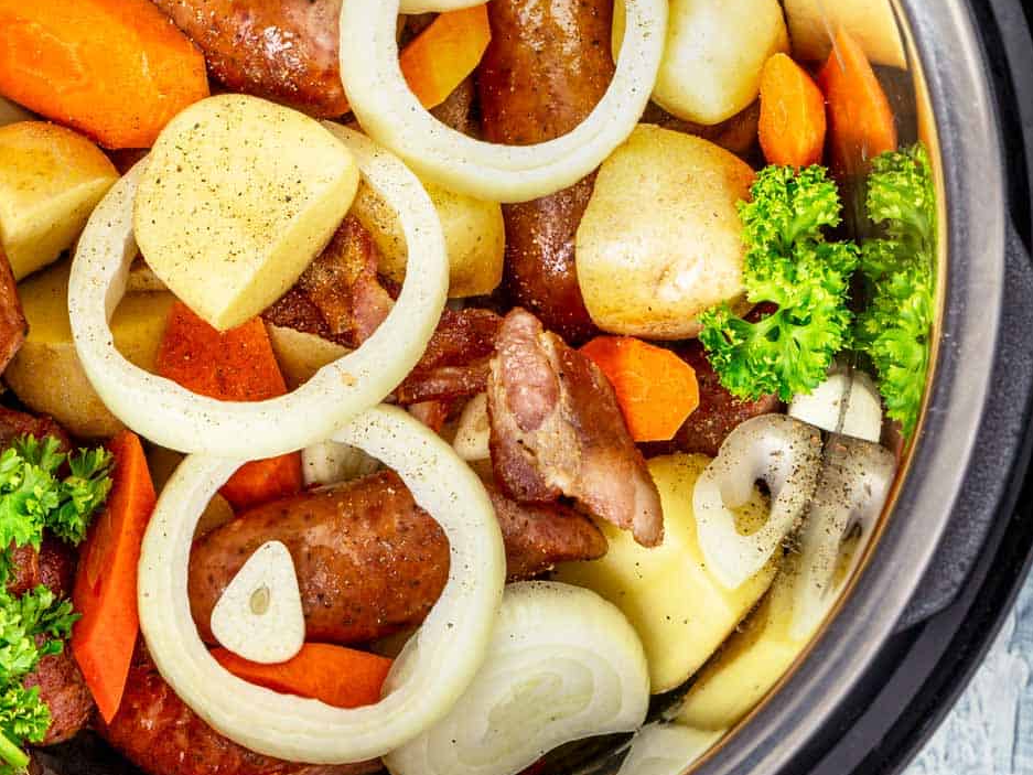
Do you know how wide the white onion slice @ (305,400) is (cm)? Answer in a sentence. A grasp on the white onion slice @ (305,400) requires a jaw opening of about 7.3 cm.
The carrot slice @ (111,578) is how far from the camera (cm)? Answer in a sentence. Relative to the camera, the carrot slice @ (111,578) sits at a depth of 43.0 cm.
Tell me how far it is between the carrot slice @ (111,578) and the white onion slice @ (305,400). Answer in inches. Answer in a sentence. Measured in 3D, the distance from the carrot slice @ (111,578) to the white onion slice @ (305,400) is 2.0 in.
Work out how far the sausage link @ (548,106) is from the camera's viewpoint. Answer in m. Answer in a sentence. Looking through the camera, the sausage link @ (548,106) is about 0.437 m away.
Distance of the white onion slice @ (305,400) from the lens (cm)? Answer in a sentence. The z-distance from the camera to the white onion slice @ (305,400) is 42.8 cm.
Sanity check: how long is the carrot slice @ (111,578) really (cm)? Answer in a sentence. The overall length of the carrot slice @ (111,578) works out to 5.6 cm.
